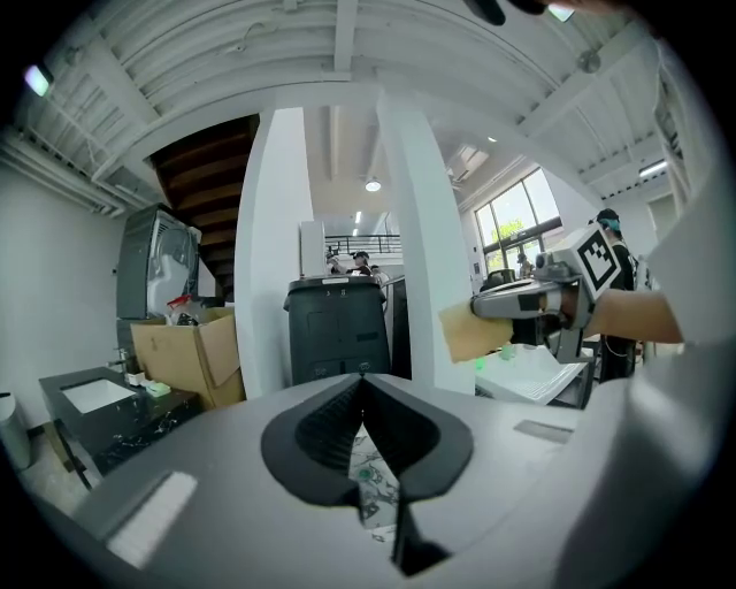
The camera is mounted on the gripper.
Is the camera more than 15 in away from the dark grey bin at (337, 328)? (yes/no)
yes

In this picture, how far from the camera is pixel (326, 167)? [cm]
It's 495.7 cm away.

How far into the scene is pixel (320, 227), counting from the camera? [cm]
205.6 cm or so.

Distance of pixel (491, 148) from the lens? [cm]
Approximately 383.6 cm.

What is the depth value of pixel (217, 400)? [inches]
The camera is 21.2 in from pixel (217, 400).

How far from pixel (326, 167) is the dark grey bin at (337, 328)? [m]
Roughly 6.034 m.

